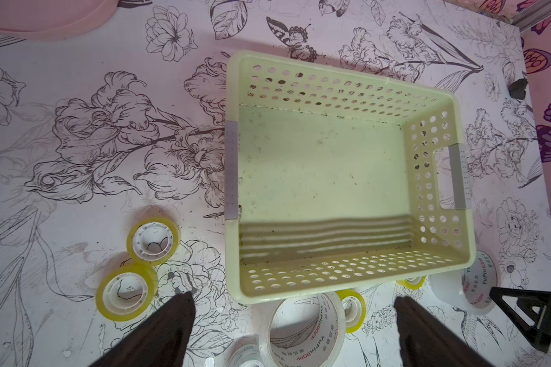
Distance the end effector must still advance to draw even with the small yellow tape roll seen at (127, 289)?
87mm
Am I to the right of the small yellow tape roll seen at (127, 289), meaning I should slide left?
yes
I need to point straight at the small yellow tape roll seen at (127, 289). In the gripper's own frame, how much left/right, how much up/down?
left by 169mm and down by 99mm
